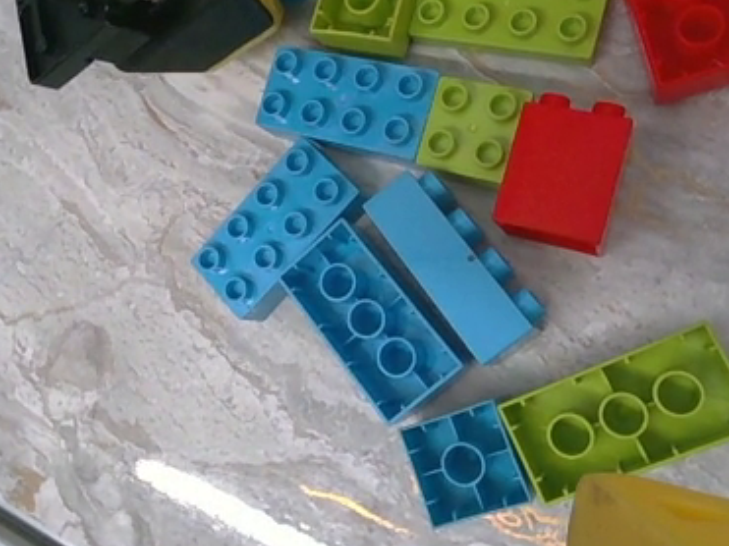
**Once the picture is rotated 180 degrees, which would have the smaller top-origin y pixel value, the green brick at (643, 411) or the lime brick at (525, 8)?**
the green brick

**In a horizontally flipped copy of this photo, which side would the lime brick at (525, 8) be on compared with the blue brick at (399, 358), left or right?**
left

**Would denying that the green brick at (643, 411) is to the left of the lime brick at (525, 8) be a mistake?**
no

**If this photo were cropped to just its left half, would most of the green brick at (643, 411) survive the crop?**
no

